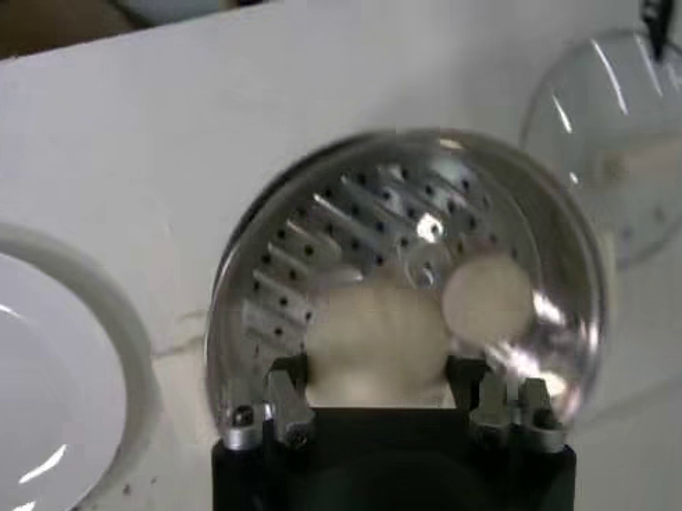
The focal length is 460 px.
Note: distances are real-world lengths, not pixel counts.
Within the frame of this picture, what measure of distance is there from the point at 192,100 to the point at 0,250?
23.4 centimetres

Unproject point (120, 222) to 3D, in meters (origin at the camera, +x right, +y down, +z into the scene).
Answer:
(-0.223, -0.033, 0.471)

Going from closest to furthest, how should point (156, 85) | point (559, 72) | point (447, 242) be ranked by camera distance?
point (447, 242) → point (156, 85) → point (559, 72)

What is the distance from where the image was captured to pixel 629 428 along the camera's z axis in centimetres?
60.7

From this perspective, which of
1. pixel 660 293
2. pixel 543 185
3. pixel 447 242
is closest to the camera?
pixel 543 185

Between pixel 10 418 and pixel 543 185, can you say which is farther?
pixel 10 418

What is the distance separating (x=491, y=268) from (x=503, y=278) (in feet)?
0.041

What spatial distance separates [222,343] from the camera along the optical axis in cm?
34.0

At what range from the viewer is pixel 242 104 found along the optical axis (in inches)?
18.70

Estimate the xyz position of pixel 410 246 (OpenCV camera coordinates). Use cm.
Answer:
(5.7, -0.7, 37.9)

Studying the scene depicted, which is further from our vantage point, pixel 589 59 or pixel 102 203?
pixel 589 59

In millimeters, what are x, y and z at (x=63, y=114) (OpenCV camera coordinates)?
(-262, -133, 442)

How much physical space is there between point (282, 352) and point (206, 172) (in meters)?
0.214

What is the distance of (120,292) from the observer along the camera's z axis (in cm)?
48.3

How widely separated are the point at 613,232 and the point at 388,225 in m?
0.388

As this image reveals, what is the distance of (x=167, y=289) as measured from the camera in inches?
19.49

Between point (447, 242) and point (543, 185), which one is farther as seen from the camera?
point (447, 242)

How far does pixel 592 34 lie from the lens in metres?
0.541

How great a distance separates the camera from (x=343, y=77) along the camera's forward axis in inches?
19.35

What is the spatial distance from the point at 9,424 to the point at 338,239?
412 millimetres

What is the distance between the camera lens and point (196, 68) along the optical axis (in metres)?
0.459

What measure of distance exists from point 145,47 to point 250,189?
0.165 meters

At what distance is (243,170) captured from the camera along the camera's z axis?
0.487 m
